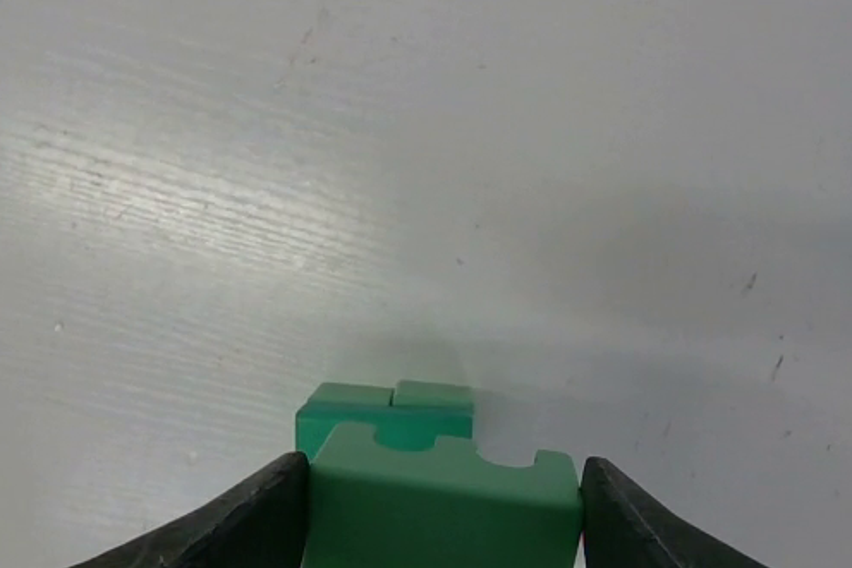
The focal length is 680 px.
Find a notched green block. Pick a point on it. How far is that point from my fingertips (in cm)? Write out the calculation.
Where the fingertips would meet: at (443, 471), depth ≈ 14.9 cm
Notched green block: at (442, 527), depth ≈ 14.2 cm
Forward = object depth - fingertip depth = 14.2 - 14.9 = -0.7 cm
Right of the fingertips ≈ 0.0 cm
Down from the fingertips ≈ 1.1 cm
Total distance = √(forward² + right² + down²) = √((-0.7)² + 0.0² + 1.1²) = 1.3 cm
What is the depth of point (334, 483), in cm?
14.0
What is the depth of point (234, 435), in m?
0.272
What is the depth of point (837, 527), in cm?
29.3
